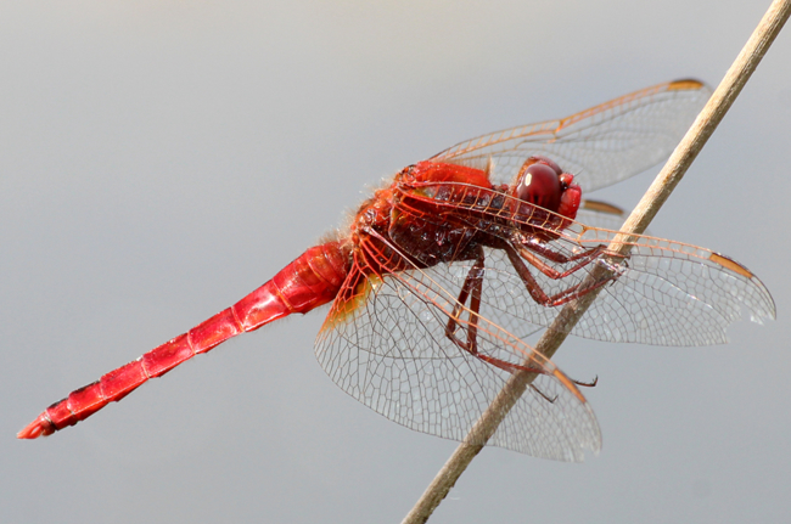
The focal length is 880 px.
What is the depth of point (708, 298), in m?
0.05
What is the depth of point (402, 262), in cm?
5.6
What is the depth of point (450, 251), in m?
0.06
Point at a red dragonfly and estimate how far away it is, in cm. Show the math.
Location: (487, 281)
Opposite edges: (24, 433), (736, 263)
Apparent size = sqrt((736 - 24)**2 + (433 - 263)**2) = 732 px
Physical size ~ 4.6 cm
Distance = focal length * physical size / apparent size = 880 * 4.6 / 732 = 5.5 cm
